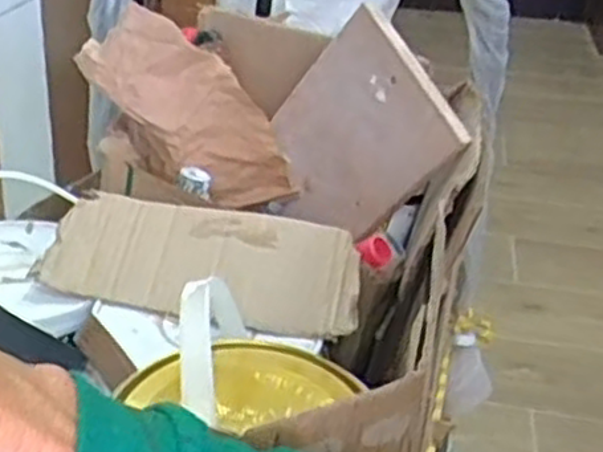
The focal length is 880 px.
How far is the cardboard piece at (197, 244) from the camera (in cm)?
67.5
